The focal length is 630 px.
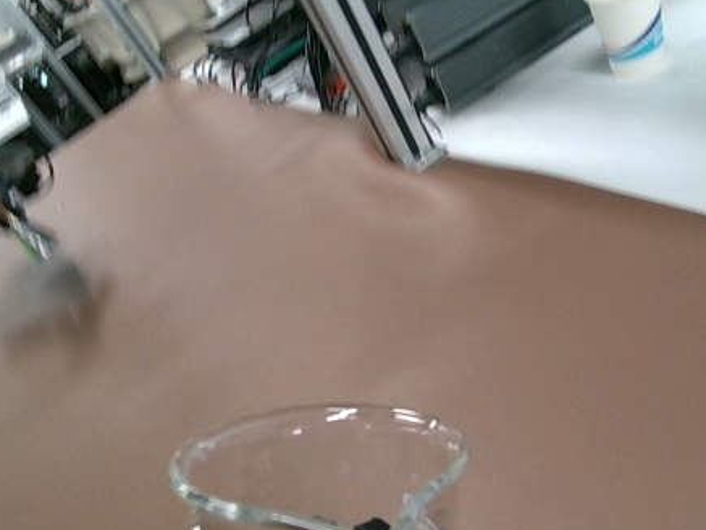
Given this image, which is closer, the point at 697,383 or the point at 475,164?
the point at 697,383

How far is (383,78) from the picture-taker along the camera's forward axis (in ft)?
1.993

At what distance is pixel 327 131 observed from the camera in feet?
2.772

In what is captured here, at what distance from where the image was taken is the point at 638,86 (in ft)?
1.934

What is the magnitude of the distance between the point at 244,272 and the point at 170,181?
397mm

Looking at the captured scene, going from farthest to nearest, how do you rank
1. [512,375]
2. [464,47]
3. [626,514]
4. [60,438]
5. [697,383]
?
[464,47] → [60,438] → [512,375] → [697,383] → [626,514]

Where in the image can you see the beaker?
(320, 527)

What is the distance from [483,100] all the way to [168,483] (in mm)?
521

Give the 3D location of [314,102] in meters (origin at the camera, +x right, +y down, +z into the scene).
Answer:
(-0.057, -0.245, 0.966)

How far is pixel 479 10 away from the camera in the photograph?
0.690 metres

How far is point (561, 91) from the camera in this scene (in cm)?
65.1

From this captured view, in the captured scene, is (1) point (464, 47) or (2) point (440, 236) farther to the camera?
(1) point (464, 47)

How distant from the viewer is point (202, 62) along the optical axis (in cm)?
148.3

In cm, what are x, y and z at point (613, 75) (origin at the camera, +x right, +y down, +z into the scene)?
(26.5, -19.3, 62.8)

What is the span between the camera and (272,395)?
48.7 cm

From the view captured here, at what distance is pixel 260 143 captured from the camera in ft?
3.063

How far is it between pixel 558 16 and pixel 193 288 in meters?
0.518

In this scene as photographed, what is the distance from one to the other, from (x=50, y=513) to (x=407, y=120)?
0.473 m
